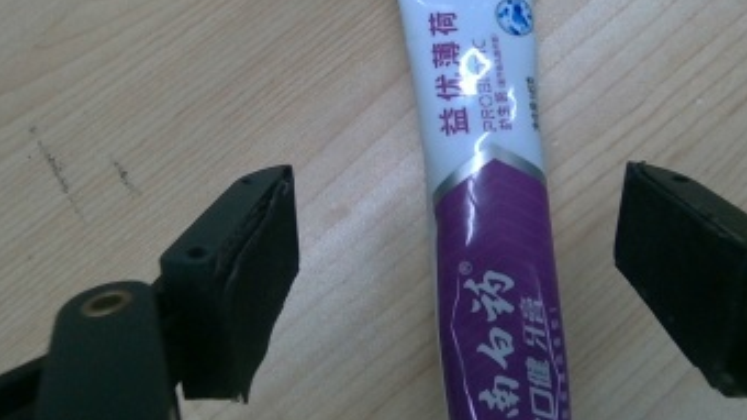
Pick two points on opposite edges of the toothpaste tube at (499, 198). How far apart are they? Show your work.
True span ≈ 3.1 cm
Edge pixels: (432, 204), (546, 195)
Span in the image = √((546 - 432)² + (204 - 195)²) = 114 px
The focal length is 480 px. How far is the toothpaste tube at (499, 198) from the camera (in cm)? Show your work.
Depth = focal length × true span / span in the image = 480 × 3.1 / 114 = 13.1 cm
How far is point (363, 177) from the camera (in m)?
0.154
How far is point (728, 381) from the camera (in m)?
0.072
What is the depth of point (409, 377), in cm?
14.4
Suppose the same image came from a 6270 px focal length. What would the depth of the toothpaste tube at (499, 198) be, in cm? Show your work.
Depth = focal length × true span / span in the image = 6270 × 3.1 / 114 = 170.5 cm
